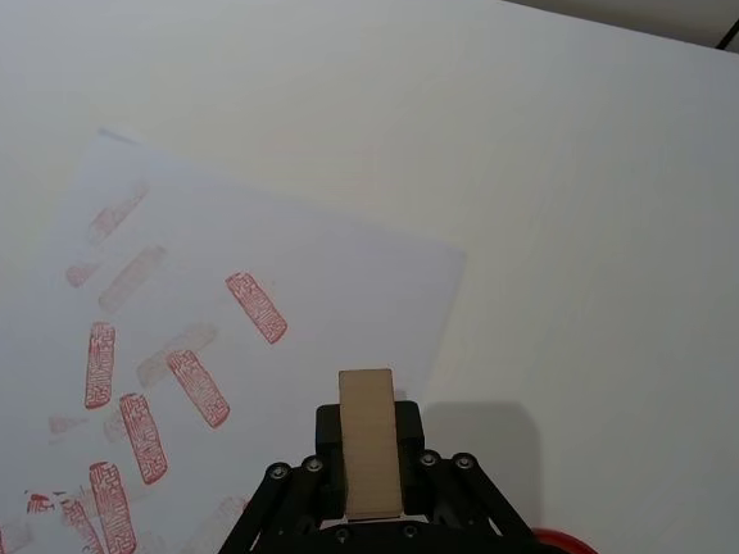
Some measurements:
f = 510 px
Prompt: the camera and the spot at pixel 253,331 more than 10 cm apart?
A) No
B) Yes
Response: B)

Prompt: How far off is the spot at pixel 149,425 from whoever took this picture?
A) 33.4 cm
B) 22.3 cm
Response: B)

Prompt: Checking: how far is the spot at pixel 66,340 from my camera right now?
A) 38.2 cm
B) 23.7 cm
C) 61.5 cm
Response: B)

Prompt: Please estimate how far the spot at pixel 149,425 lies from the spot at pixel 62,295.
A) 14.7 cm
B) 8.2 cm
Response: B)

